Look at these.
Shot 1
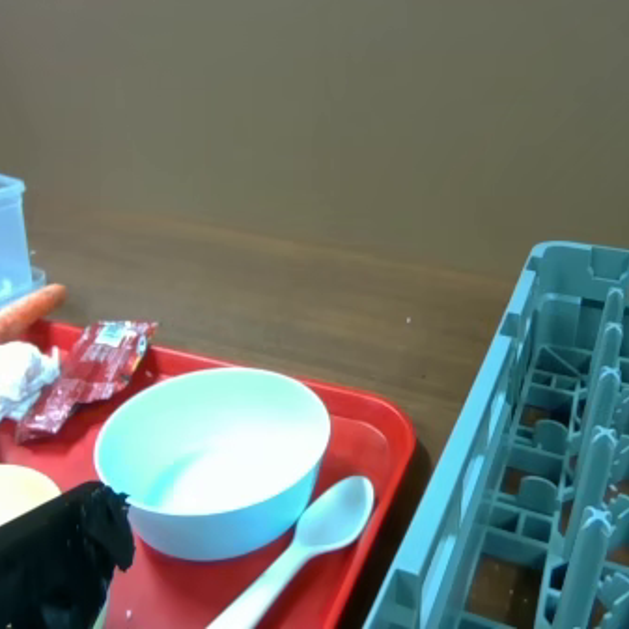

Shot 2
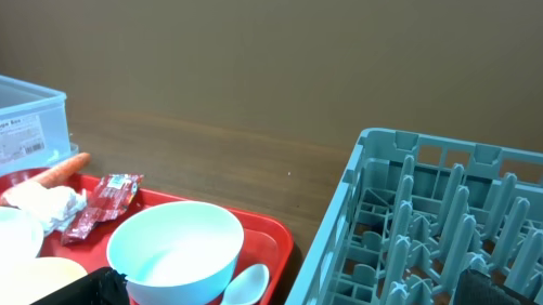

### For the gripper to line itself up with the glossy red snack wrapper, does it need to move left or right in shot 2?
left

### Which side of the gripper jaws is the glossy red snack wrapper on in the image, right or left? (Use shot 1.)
left

